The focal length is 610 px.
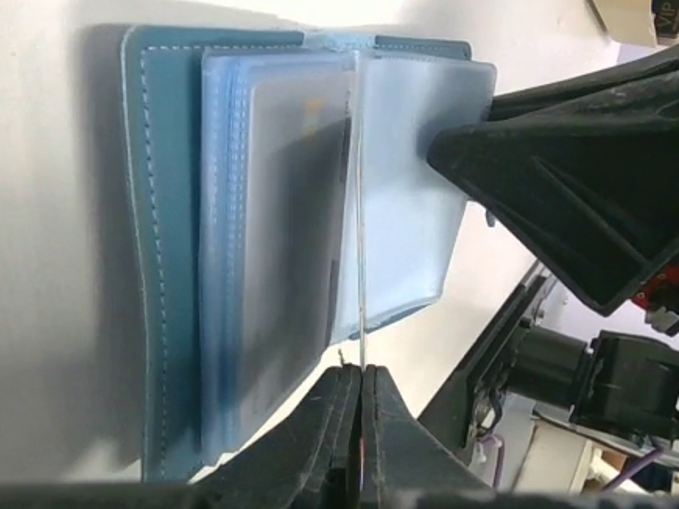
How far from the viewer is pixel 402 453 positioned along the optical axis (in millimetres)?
85

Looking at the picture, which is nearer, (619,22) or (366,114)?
(366,114)

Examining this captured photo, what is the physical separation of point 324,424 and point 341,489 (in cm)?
2.6

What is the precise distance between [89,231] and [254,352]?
0.042 m

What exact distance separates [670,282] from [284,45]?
134 mm

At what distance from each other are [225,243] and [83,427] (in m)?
0.052

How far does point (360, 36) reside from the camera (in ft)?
0.611

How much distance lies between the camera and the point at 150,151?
4.43 inches

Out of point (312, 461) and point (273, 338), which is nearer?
point (312, 461)

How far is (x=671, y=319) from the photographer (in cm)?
18.1

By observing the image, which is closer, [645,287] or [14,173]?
[14,173]

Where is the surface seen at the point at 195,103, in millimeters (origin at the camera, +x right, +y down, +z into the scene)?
(-26, -28, 116)

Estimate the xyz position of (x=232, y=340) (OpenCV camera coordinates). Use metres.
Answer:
(-0.022, 0.018, 0.128)

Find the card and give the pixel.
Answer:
[362, 221]

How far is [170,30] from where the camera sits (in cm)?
11.7

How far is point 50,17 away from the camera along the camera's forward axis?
104 mm

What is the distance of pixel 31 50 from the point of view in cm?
10.2

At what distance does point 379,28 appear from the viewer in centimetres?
19.5
